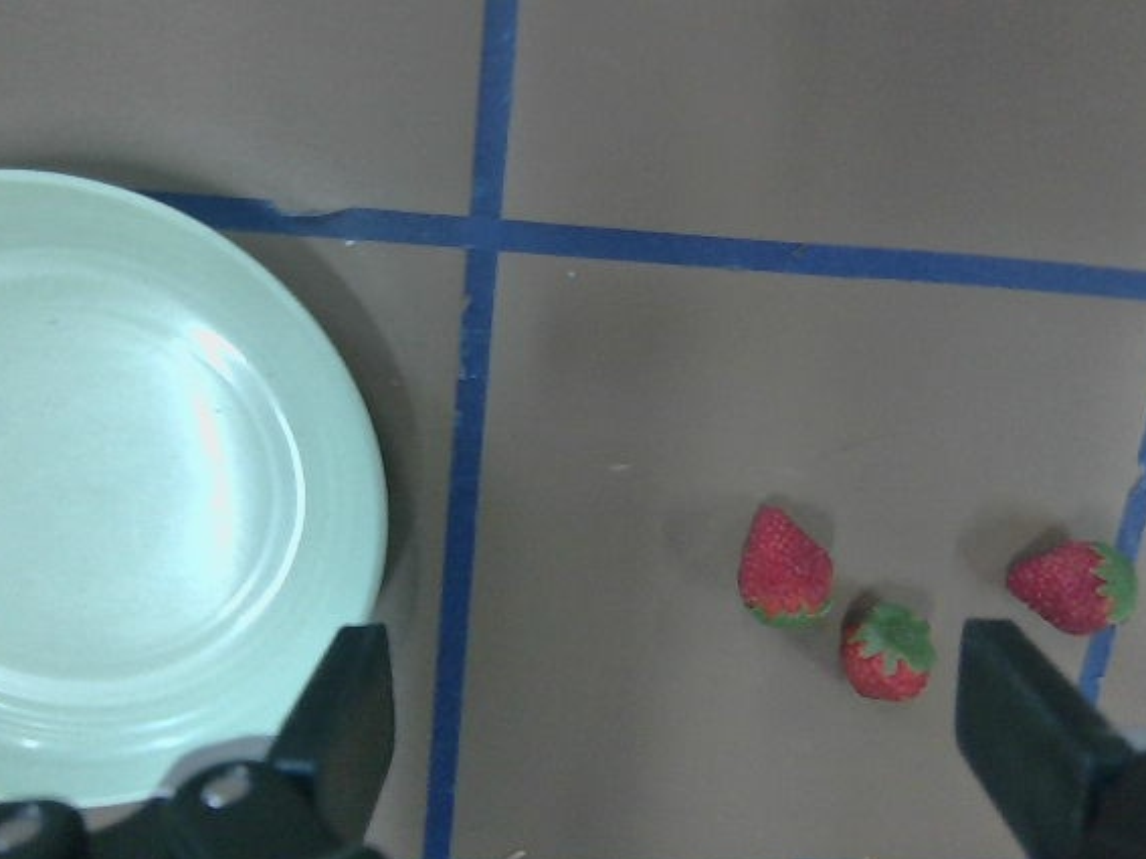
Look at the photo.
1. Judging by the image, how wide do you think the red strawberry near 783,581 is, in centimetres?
2.9 cm
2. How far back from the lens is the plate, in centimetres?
29.4 cm
